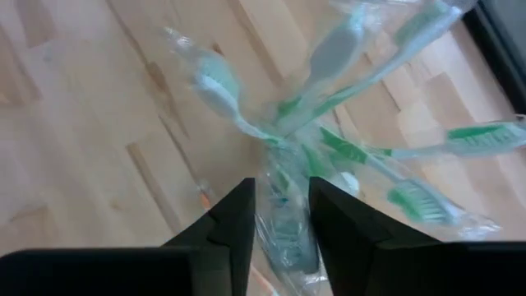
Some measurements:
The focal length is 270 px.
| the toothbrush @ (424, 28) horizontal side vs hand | Right |
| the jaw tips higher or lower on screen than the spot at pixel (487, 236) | Higher |
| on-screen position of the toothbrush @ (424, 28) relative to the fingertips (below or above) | Above |
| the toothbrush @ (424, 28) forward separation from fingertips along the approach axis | 5.5 centimetres |
